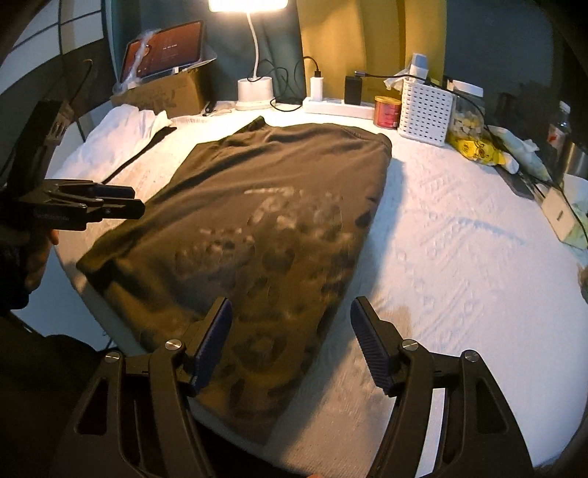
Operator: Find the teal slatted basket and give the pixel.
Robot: not in view
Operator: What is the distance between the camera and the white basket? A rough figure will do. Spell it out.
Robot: thirty centimetres
